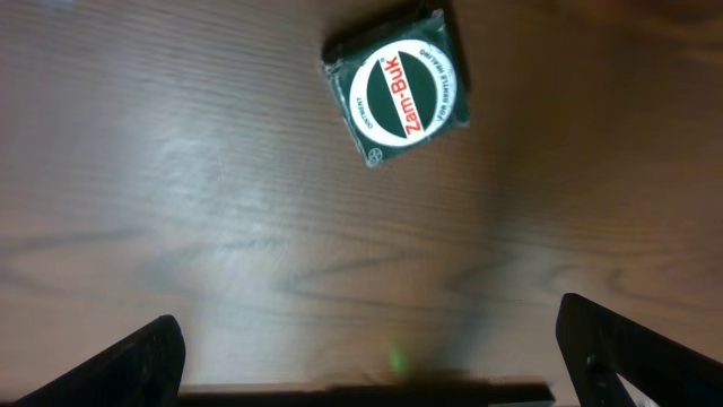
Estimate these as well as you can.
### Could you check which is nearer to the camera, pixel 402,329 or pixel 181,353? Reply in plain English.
Pixel 181,353.

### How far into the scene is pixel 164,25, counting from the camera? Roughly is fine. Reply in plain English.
17 centimetres.

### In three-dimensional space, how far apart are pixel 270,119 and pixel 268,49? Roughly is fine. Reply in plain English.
Roughly 4 centimetres.

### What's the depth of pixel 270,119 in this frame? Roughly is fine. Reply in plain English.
The depth is 21 centimetres.

